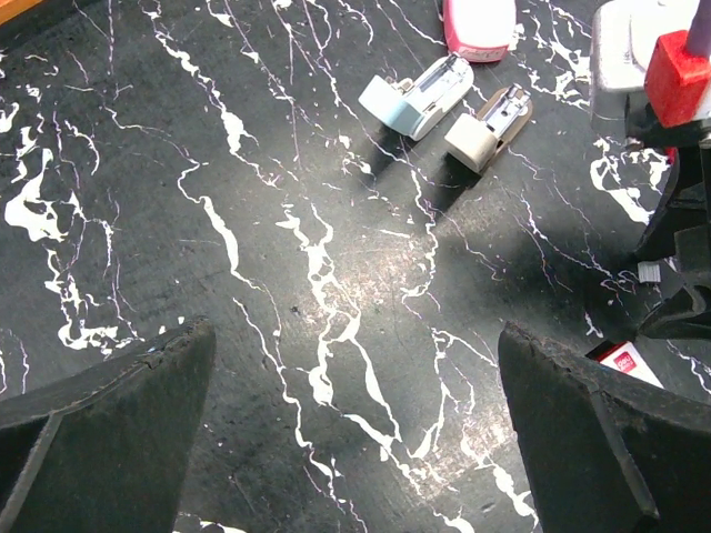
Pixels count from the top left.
How far is pixel 0,243 from where the picture was taken?
274 millimeters
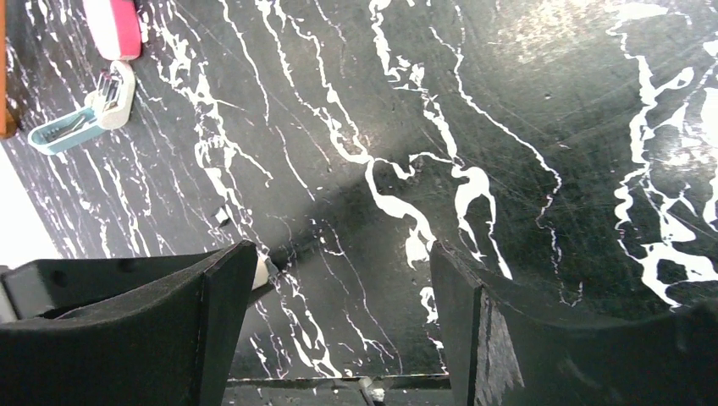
How far is pixel 695,85 from where the picture was taken?
120 millimeters
